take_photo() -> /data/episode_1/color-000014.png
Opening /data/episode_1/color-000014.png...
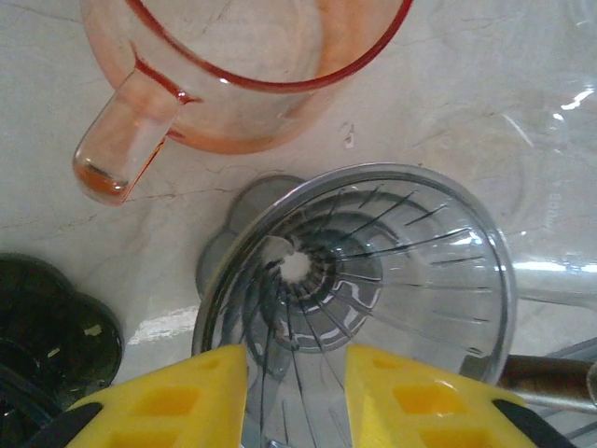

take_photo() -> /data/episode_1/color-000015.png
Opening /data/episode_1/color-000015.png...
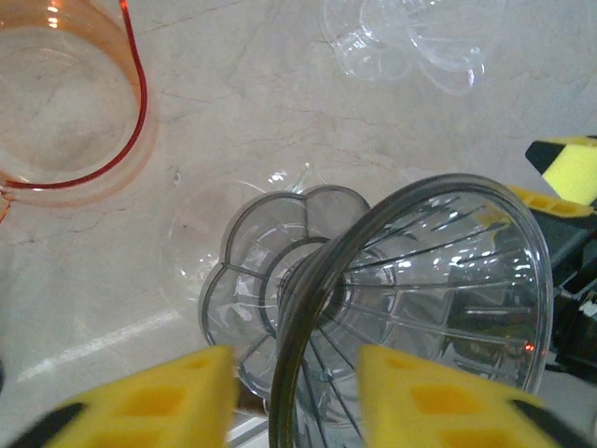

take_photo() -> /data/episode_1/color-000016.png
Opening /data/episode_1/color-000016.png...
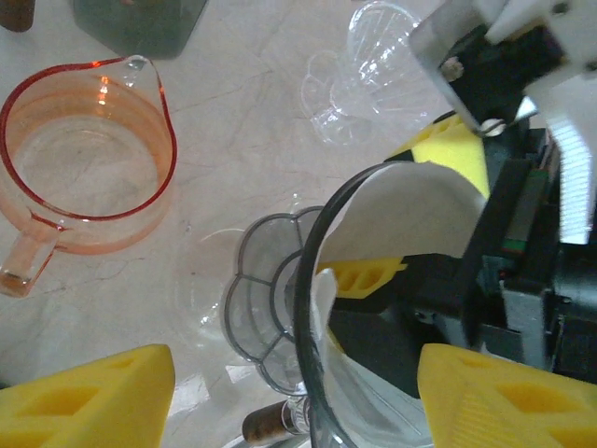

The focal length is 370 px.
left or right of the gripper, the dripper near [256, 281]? left
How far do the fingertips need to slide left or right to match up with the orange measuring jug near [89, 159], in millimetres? 138 mm to the left
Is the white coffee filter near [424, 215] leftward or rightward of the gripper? right
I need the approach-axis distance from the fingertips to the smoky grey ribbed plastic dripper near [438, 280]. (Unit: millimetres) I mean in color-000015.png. 49 mm
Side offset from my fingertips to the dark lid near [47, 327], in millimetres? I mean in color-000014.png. 101 mm to the left
